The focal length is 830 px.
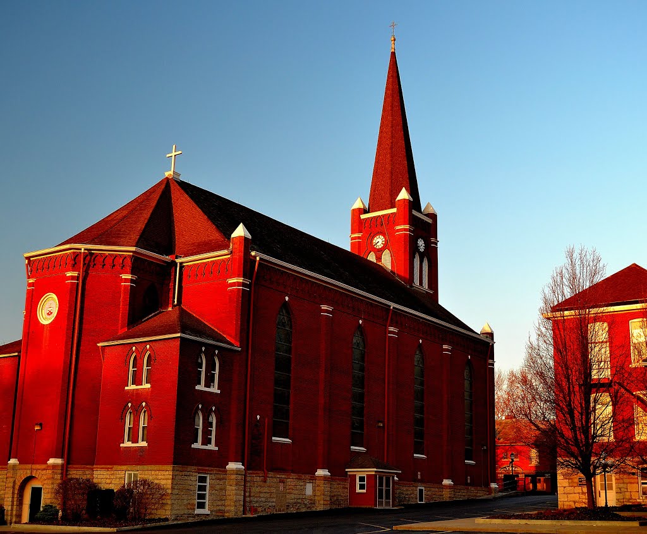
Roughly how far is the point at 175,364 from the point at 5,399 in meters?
12.5

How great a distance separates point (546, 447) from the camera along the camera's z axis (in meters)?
34.1

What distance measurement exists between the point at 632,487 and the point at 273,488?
54.9 feet

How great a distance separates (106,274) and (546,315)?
67.6ft

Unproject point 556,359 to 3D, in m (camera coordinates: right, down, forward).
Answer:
(9.65, 3.81, 34.25)

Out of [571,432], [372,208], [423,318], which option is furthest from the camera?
[372,208]

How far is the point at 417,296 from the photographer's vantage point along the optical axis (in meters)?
61.4

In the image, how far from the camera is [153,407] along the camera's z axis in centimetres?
3612

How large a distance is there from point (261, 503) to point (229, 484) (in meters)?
2.18

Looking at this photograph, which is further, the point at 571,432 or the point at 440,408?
the point at 440,408

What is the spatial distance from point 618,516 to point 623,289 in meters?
13.8

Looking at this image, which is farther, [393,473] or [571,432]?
[393,473]

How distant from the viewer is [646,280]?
41.4 m

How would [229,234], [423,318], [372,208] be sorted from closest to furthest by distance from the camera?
[229,234] < [423,318] < [372,208]

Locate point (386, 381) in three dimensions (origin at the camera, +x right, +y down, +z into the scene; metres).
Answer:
(3.80, 6.91, 50.03)

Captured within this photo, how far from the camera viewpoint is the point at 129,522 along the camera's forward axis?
32719 millimetres

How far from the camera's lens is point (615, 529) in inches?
1118

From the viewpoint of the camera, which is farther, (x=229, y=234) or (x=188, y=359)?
(x=229, y=234)

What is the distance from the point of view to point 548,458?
34938 millimetres

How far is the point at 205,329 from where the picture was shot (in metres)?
39.0

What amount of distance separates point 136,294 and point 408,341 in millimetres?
19646

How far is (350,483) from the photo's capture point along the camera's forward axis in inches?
1774

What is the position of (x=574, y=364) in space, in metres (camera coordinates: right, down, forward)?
(10.19, 3.98, 33.69)
